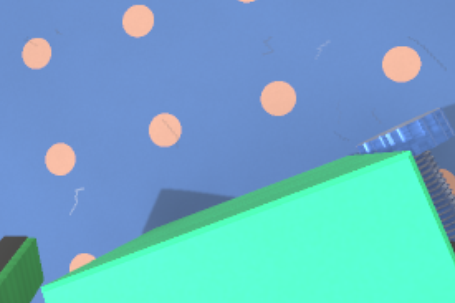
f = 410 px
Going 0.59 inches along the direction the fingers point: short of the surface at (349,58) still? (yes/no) yes
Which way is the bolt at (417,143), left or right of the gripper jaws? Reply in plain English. The bolt at (417,143) lies to the gripper's right.
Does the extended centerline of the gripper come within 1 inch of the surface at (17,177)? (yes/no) no
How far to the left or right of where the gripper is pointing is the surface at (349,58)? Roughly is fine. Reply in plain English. For the fingers to line up with the surface at (349,58), the hand should shift 1 inch right.
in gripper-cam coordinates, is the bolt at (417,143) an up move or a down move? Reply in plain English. In the gripper's camera frame, the direction toward the bolt at (417,143) is up.
